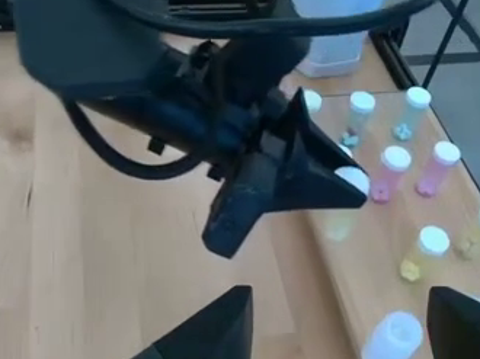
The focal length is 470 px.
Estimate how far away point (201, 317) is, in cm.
8.7
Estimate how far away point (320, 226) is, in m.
0.471
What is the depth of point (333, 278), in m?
0.440
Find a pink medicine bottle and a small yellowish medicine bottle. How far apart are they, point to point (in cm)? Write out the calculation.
Pink medicine bottle: pixel (445, 153), depth ~ 46.5 cm
Small yellowish medicine bottle: pixel (477, 236), depth ~ 44.5 cm
Difference in the image plane ~ 8.5 cm
Depth difference = 46.5 - 44.5 = 2.0 cm
Distance = sqrt(difference in the image plane**2 + depth difference**2) = sqrt(8.5**2 + 2.0**2) = 8.7 cm
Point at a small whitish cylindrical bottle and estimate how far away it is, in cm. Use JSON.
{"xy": [432, 243], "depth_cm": 39.9}
